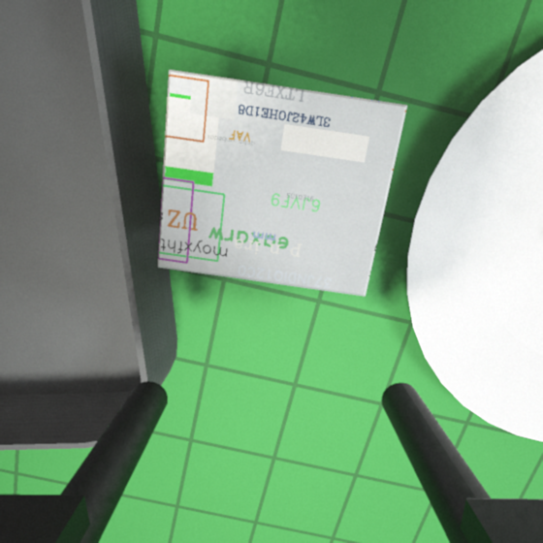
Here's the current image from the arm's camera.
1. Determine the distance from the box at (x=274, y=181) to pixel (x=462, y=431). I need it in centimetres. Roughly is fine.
approximately 21 centimetres
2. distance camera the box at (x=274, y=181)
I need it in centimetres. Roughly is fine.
approximately 9 centimetres
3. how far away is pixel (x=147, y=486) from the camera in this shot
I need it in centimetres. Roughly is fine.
approximately 21 centimetres
